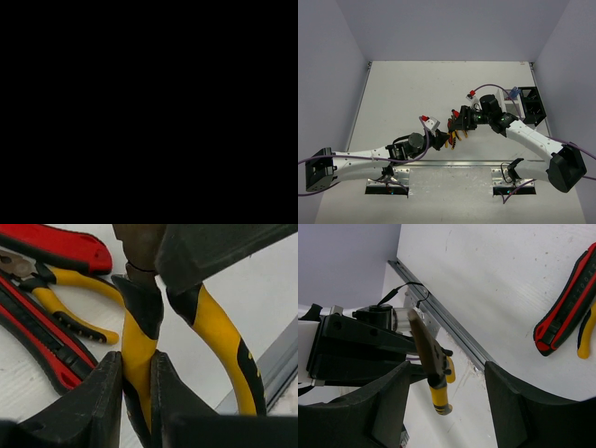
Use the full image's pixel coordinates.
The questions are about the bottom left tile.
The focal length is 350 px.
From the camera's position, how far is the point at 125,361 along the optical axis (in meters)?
0.138

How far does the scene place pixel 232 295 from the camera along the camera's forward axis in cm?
38.6

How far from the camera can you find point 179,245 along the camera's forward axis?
0.335 feet

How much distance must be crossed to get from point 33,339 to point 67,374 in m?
0.039

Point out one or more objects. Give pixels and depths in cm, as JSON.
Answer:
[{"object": "red-and-black cutter", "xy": [21, 323], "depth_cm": 27.8}, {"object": "red cutter", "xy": [27, 237], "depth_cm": 30.5}]

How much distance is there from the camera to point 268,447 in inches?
1.29

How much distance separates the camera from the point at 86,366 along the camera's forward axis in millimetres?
280

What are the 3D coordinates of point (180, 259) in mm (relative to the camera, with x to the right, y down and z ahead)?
(9, -23, 104)

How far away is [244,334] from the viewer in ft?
1.218

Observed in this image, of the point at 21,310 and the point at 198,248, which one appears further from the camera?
the point at 21,310

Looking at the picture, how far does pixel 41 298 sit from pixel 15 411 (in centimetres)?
9.4

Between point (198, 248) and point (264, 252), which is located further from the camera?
point (264, 252)

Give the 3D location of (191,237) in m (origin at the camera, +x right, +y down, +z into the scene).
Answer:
(0.012, -0.029, 0.101)

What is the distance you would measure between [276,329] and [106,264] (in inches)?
7.98

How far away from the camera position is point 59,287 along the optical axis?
0.316m

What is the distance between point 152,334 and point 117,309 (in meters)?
0.199

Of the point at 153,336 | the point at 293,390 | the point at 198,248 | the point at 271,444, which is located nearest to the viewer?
the point at 271,444

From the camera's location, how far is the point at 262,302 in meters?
0.398
